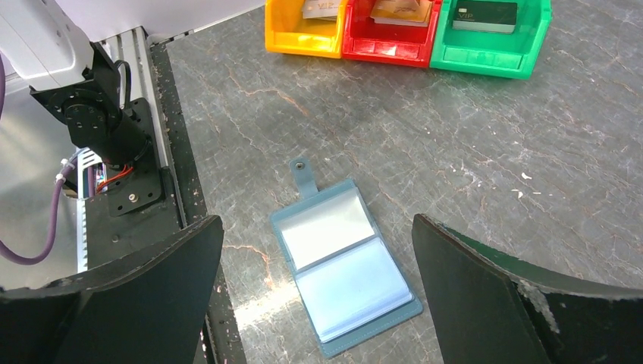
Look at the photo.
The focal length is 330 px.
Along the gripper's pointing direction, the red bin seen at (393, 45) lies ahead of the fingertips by 337 mm.
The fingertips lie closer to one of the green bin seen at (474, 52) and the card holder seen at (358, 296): the card holder.
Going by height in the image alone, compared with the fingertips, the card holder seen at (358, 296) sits lower.
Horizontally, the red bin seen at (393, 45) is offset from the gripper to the right.
